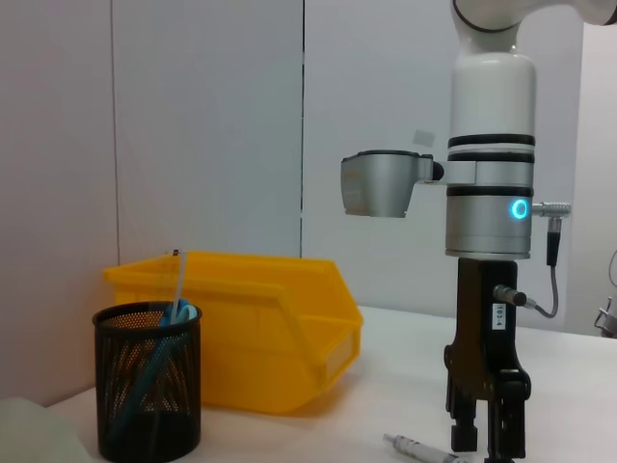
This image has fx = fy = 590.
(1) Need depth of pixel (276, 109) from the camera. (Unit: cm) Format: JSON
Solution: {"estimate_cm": 87.8}
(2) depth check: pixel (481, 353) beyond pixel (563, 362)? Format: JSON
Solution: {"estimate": false}
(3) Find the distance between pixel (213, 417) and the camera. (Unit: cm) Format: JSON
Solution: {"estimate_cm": 52.2}
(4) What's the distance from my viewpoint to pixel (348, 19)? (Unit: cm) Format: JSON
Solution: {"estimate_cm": 90.1}
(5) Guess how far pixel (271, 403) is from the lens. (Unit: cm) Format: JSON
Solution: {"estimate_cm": 51.9}
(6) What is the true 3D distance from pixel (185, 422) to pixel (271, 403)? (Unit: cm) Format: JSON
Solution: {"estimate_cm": 9.0}
